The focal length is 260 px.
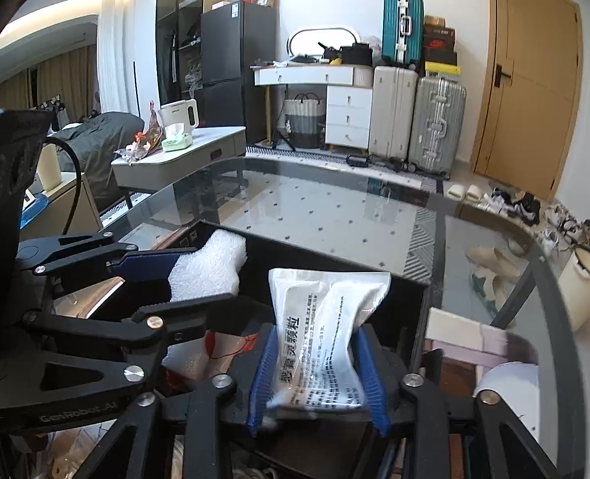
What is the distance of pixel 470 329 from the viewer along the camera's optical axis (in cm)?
18.6

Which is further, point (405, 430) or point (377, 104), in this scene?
point (377, 104)

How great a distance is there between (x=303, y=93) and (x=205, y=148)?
56.97 inches

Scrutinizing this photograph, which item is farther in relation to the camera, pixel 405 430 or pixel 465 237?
pixel 465 237

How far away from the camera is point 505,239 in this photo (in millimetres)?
324

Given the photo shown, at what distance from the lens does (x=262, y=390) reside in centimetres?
7.6

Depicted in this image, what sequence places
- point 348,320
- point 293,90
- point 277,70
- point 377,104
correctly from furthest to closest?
1. point 293,90
2. point 277,70
3. point 377,104
4. point 348,320

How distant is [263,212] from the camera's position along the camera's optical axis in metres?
0.377

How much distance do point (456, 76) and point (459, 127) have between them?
0.397m

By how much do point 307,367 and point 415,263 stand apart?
0.217 meters

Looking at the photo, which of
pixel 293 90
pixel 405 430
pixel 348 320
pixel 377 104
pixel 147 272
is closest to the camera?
pixel 405 430

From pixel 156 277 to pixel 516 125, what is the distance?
8.319 feet

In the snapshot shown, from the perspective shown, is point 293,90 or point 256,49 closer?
point 256,49

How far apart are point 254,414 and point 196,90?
9.387 feet

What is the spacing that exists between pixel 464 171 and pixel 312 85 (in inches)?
58.21

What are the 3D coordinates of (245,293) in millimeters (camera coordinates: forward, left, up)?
(216, 42, -45)

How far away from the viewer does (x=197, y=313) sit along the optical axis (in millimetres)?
113

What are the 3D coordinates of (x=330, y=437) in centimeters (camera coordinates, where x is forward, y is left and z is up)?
(12.5, -1.9, -12.0)

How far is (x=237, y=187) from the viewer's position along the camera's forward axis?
0.459m

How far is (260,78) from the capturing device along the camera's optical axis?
1.883 metres

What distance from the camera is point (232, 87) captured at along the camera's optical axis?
1.987 metres

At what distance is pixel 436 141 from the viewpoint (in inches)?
60.00

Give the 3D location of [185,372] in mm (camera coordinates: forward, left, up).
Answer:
(106, 54, -62)
